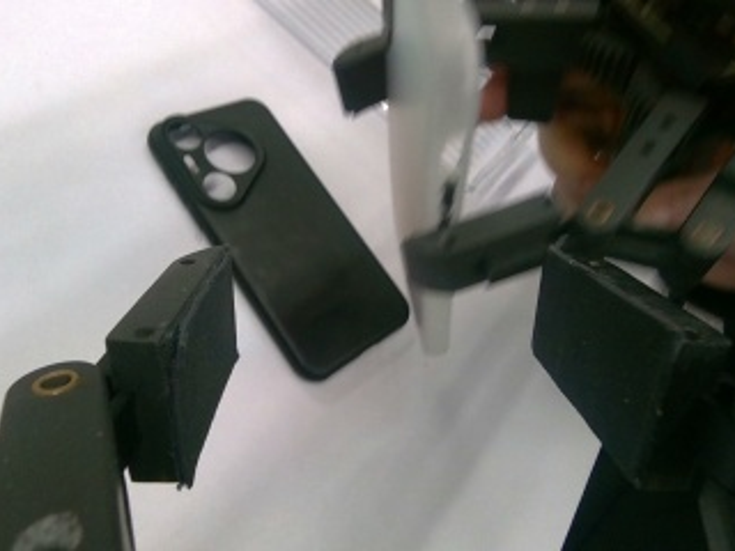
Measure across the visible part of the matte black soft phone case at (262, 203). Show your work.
Actual size ≈ 16.0 cm
Endpoints: (202, 113), (360, 350)
Size in the image = sqrt((360 - 202)^2 + (350 - 113)^2) = 285 px
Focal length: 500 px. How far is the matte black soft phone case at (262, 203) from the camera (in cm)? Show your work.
Distance from the camera = focal length * actual size / size in the image = 500 * 16.0 / 285 = 28.1 cm
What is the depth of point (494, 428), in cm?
27.5
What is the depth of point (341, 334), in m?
0.254
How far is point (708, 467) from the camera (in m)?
0.071
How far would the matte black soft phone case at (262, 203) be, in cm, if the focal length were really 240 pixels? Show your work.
Distance from the camera = focal length * actual size / size in the image = 240 * 16.0 / 285 = 13.5 cm
